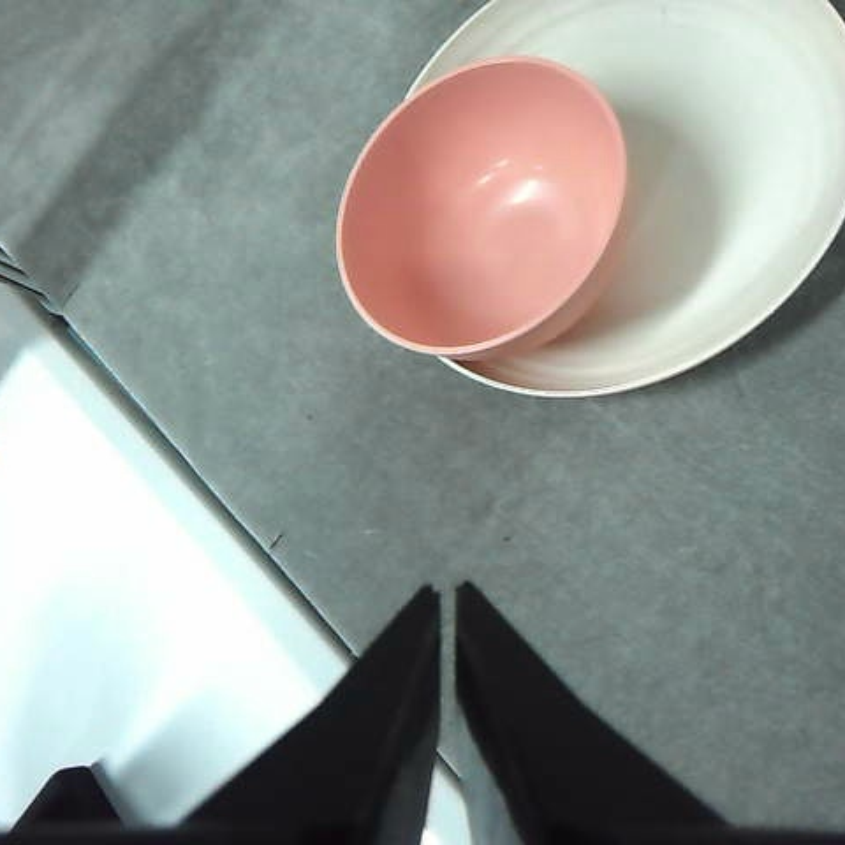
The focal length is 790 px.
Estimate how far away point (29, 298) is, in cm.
50.4
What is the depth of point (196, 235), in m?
0.448
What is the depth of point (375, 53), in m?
0.424
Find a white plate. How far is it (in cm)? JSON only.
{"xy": [736, 95], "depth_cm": 32.2}
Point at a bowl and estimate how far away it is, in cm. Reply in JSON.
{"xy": [483, 201], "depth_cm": 35.9}
